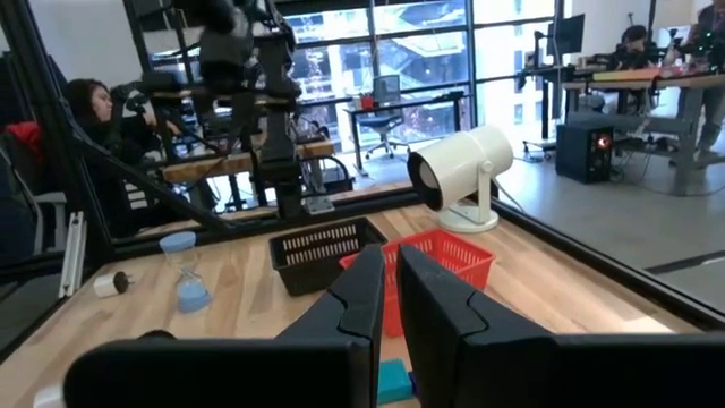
Given the spot at pixel column 338, row 93 and the spot at pixel column 604, row 109, return the one closer to the camera.
Answer:
The spot at pixel column 604, row 109
Quick one: depth of the spot at pixel column 271, row 156 (m)? Round it.
Answer:
~0.7m
what is distance of the spot at pixel column 186, row 101 to the camera
[m] Round it.
Answer:
~0.5m
Say whether the spot at pixel column 238, row 306 sits closer to the lens than the spot at pixel column 120, row 53 does.
Answer:
Yep
camera to the spot at pixel column 641, row 202 distance pls
[m] Round it.
Answer:
~2.6m
